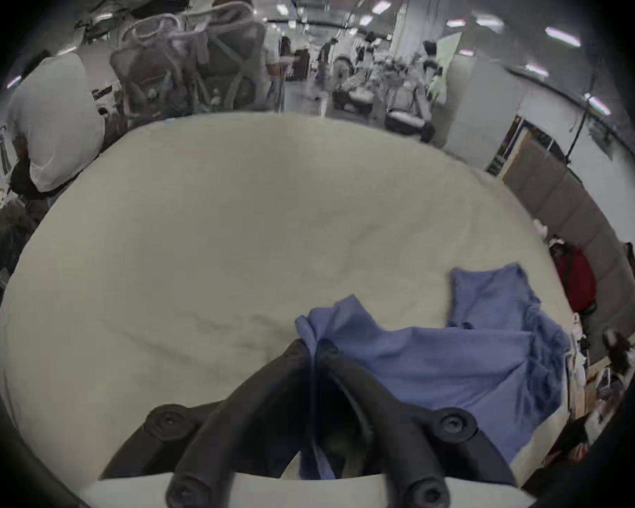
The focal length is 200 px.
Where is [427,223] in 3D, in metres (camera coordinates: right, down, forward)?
(0.210, -0.059, 0.344)

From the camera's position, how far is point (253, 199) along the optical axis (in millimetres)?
303

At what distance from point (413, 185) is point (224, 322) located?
1.549 feet

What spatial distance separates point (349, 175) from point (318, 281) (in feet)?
0.87

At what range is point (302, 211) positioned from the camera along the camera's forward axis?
303 mm

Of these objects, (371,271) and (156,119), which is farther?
(156,119)

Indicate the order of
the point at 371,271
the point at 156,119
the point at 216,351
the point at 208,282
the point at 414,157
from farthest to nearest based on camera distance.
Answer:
the point at 156,119
the point at 414,157
the point at 371,271
the point at 208,282
the point at 216,351

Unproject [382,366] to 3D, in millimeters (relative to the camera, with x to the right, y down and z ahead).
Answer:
(59, 101, 156)

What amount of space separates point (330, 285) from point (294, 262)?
0.05m

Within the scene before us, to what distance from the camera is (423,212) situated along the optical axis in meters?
0.36

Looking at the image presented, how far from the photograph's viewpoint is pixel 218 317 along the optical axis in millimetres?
184

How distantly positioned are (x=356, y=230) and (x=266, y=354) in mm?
210

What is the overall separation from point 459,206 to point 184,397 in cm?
62.5

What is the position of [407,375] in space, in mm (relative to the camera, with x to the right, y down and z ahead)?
(86, 114, 154)

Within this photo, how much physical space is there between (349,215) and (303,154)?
0.22 m

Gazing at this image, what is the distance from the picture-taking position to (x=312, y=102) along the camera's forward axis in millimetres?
3078

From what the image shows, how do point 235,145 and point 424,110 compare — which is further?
point 424,110

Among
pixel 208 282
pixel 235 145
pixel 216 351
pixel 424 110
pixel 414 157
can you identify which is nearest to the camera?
pixel 216 351

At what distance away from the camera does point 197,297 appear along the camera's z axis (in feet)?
0.63

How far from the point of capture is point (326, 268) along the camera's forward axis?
245mm

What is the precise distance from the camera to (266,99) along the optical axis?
0.94m

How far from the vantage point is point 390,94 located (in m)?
2.69
